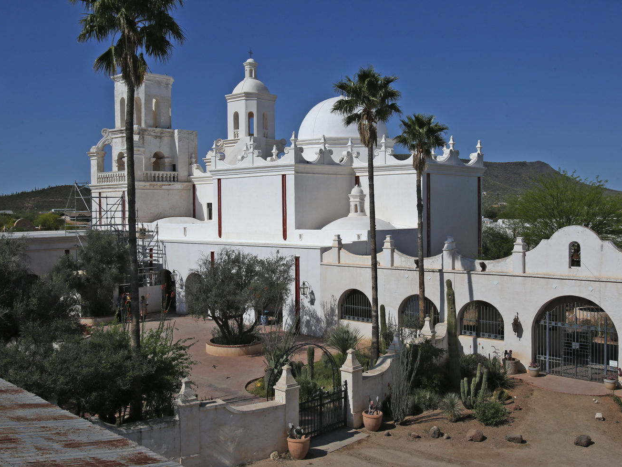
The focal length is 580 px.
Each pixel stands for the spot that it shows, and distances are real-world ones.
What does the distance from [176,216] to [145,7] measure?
22289 mm

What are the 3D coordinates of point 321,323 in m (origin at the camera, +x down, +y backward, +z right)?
(3.54, -22.75, 0.40)

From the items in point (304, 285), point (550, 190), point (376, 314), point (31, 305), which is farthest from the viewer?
point (550, 190)

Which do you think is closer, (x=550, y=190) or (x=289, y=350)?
(x=289, y=350)

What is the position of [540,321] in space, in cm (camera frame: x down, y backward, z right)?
(273, -1815, 714)

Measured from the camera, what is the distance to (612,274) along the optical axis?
661 inches

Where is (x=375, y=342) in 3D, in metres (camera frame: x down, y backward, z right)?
(3.21, -17.14, 1.91)

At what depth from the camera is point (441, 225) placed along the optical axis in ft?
87.4

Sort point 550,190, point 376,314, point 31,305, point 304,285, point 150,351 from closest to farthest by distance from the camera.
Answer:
point 150,351
point 31,305
point 376,314
point 304,285
point 550,190

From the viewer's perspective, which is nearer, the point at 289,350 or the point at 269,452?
the point at 269,452

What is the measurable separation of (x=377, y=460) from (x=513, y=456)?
2919 millimetres

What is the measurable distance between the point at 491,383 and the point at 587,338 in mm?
3382

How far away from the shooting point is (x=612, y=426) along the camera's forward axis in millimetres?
13840

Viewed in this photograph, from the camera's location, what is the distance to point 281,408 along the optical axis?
40.5ft

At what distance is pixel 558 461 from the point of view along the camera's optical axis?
1211 cm

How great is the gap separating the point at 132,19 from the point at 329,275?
12932 mm

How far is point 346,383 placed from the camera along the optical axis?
557 inches

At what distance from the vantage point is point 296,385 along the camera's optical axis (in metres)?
12.6

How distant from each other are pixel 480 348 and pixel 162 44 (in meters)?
13.6

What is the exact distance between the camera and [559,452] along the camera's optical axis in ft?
41.3

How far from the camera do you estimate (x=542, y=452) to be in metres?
12.5

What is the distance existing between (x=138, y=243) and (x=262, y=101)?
9.90 metres

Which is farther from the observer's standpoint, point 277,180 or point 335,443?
point 277,180
